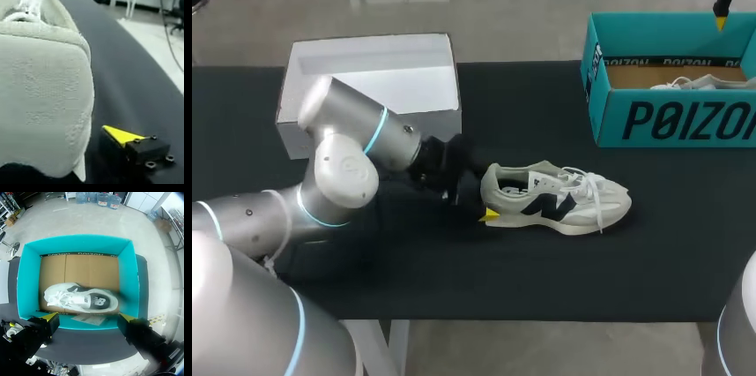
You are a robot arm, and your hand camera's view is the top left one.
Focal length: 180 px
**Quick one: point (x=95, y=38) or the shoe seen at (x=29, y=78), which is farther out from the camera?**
point (x=95, y=38)

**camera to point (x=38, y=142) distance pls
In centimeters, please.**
6.2 cm

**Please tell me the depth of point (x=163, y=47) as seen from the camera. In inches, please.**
89.1 in

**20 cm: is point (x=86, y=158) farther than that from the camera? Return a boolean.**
false

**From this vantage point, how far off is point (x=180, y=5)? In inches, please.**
105.1 in

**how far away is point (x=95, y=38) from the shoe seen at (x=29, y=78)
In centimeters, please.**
28.1 cm

